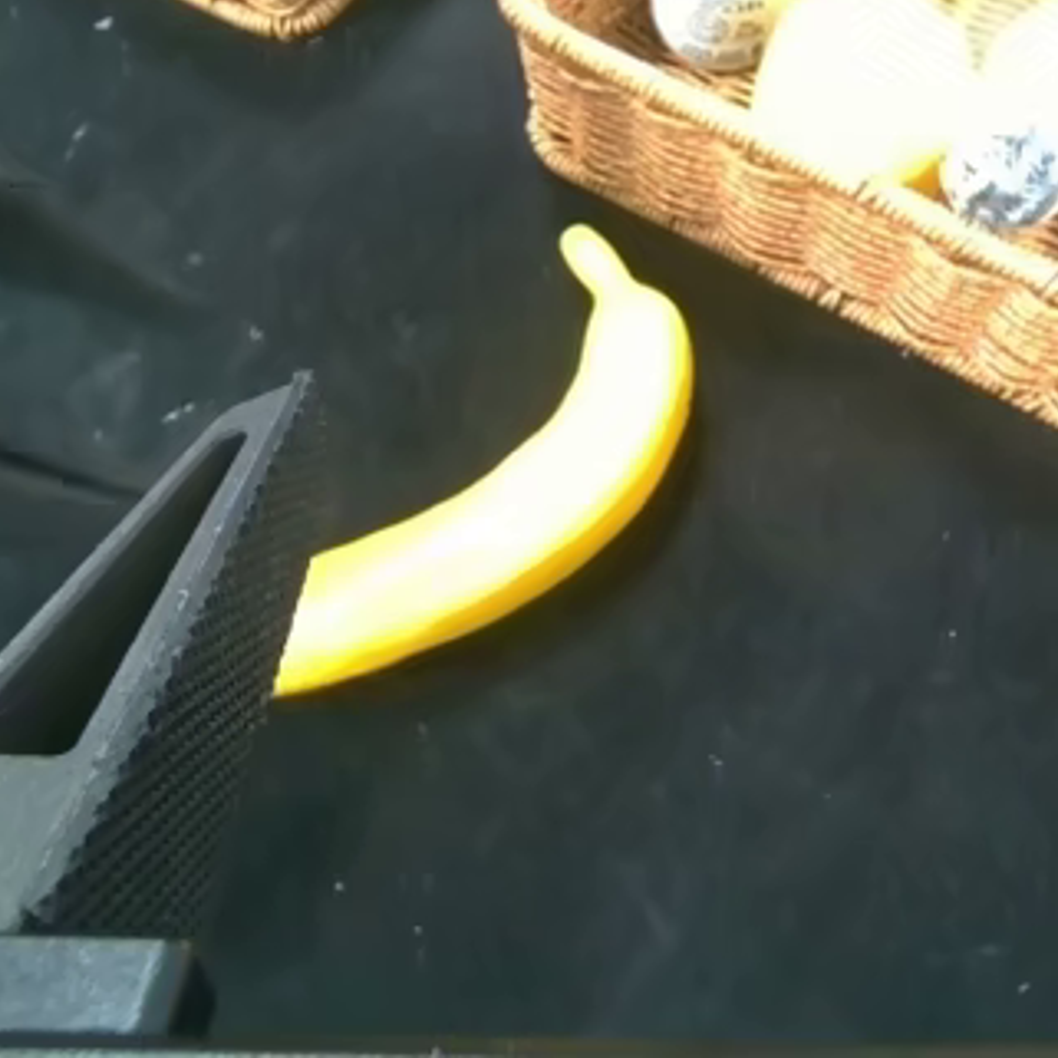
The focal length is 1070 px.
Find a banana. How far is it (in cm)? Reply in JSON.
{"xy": [529, 499], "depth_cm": 29.5}
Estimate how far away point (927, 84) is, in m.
0.292
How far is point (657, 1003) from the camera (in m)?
0.270
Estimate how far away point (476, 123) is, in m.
0.378
